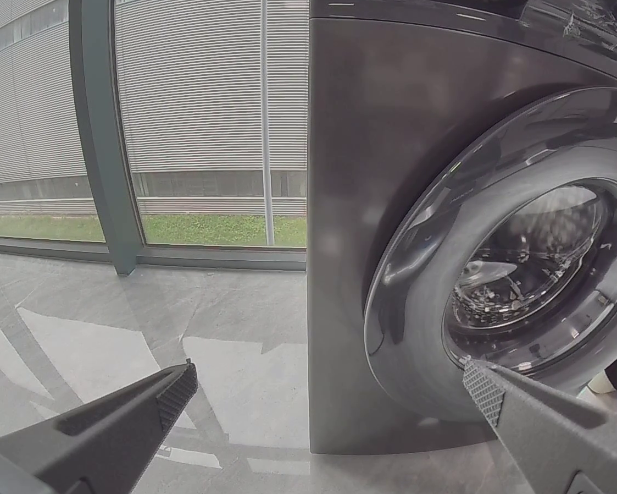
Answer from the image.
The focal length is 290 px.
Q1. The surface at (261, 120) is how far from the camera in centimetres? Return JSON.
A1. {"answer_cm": 90.5}

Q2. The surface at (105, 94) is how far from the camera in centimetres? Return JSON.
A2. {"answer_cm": 80.5}

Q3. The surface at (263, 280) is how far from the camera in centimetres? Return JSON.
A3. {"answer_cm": 106.6}

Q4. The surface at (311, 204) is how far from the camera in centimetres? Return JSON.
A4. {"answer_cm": 24.9}

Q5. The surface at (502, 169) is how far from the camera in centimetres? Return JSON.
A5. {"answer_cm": 19.1}

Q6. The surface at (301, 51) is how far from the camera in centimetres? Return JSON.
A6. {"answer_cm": 78.2}

